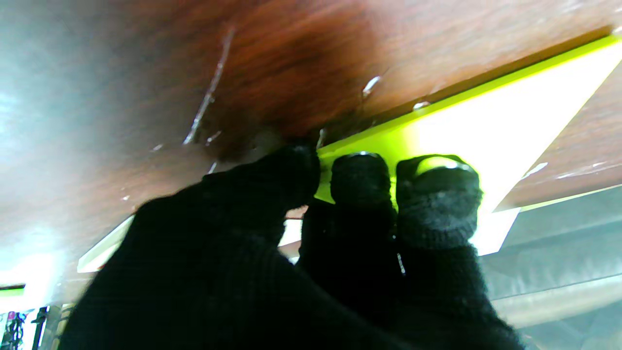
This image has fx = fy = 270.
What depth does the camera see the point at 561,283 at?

18.9 in

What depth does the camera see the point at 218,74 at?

2.8 in

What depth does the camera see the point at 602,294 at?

17.9 in

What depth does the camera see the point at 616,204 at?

19.1 in

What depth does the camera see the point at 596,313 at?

17.7 in

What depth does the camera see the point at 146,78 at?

2.7 in

